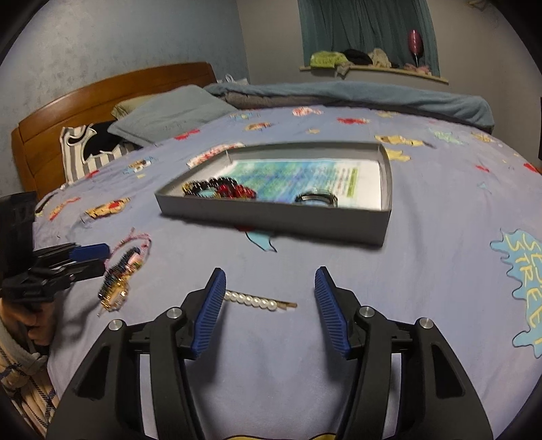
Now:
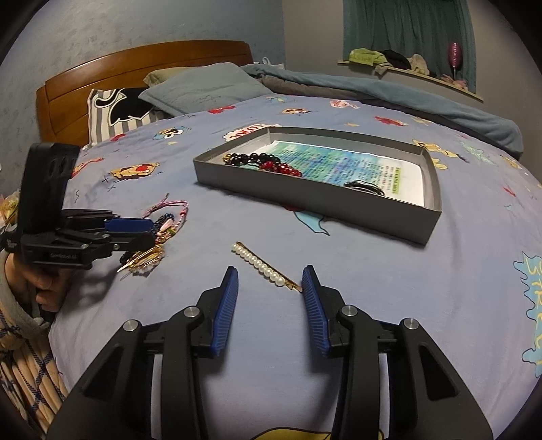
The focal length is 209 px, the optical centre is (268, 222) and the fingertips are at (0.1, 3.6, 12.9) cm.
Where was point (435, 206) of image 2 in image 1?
[387, 205]
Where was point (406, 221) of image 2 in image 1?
[357, 226]
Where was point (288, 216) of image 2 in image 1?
[240, 237]
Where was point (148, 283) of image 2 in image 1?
[123, 314]
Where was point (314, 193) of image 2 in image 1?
[264, 212]
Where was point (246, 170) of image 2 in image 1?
[201, 199]
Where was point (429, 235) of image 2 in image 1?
[383, 235]
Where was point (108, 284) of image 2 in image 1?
[88, 320]
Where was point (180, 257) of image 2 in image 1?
[146, 288]
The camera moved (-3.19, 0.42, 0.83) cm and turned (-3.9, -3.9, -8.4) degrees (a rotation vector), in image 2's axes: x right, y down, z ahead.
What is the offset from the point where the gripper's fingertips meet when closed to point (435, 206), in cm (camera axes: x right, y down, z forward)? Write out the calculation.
Same point in image 1: (387, 205)
Lens distortion: too large to triangulate
Depth ~ 13.7 cm
Right of the camera ~ 14.5 cm
Down from the camera ~ -1.3 cm
From the fingertips = (right, down, depth) - fingertips = (14.5, -1.3, 13.7) - (0.1, 3.6, 12.9) = (14.4, -4.9, 0.8) cm
Would the fingertips close on that exact spot? no
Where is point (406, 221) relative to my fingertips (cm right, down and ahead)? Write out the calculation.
Same point in image 1: (357, 226)
Lens distortion: too large to triangulate
Depth ~ 14.2 cm
Right of the camera ~ 11.1 cm
Down from the camera ~ 0.0 cm
From the fingertips = (right, down, depth) - fingertips = (11.1, 0.0, 14.2) - (0.1, 3.6, 12.9) = (11.0, -3.6, 1.3) cm
Would the fingertips close on that exact spot? no
